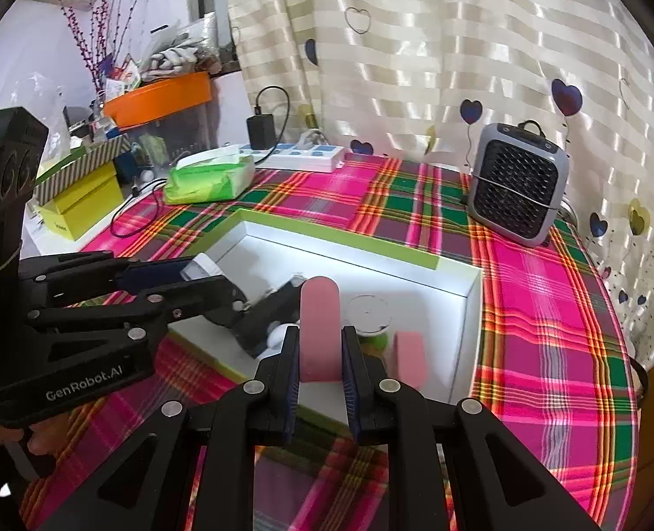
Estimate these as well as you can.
camera to pixel (455, 279) distance pls
A rough figure will do.
0.20 m
Estimate the distance between the camera and pixel (109, 346). A rough figure will do.
0.06 m
The round white lid-like disc @ (368, 311) to pixel (522, 283), how far? A rough figure will do.
0.18 m
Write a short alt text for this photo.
Black robotic grippers reach toward a shallow white box with a green rim on a table with a colourful plaid cloth.
distance camera the round white lid-like disc @ (368, 311)
A rough figure will do.
0.17 m
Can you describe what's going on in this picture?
A black gripper with pink pads is held over an open white box of small items on a plaid-covered table, with another black gripper arm at the left and a heart-patterned curtain behind.
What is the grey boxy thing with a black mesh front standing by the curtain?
It looks like a small portable speaker or fan heater with a carrying strap on top.
